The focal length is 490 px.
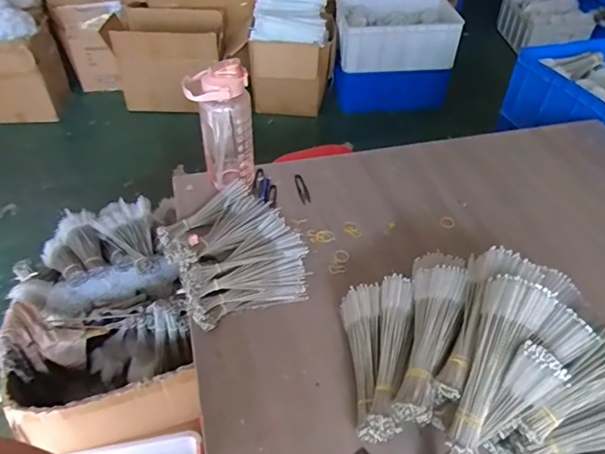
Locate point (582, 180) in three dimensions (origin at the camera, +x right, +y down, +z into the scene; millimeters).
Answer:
(681, -113, 1198)

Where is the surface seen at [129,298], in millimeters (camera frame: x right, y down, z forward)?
(-464, 192, 1322)

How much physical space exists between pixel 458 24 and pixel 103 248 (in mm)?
2060

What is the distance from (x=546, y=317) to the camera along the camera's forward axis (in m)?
0.68

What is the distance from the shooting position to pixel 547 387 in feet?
1.97

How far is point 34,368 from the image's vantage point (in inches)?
45.28

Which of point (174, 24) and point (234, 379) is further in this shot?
point (174, 24)

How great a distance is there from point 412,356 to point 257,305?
12.30 inches

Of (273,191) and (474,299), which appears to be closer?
(474,299)

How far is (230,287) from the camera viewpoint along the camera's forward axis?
35.07 inches

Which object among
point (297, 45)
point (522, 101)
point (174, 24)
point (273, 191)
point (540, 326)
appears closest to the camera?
point (540, 326)

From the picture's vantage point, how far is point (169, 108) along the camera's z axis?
2.76m

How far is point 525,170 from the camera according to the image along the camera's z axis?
120.4 centimetres

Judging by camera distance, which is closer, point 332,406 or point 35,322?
point 332,406

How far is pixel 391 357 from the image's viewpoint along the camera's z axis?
0.75 metres

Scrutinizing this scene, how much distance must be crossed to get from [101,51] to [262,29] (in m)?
0.84

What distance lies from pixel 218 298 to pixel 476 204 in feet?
2.05

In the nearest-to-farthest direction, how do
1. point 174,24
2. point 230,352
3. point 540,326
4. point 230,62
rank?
point 540,326 → point 230,352 → point 230,62 → point 174,24

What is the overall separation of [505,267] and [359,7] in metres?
2.33

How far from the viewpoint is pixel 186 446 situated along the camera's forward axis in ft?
3.88

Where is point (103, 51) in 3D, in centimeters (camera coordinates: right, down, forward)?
(-103.5, -91.0, 256.3)

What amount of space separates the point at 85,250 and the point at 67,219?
0.400 feet

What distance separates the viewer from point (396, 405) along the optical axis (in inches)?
26.39
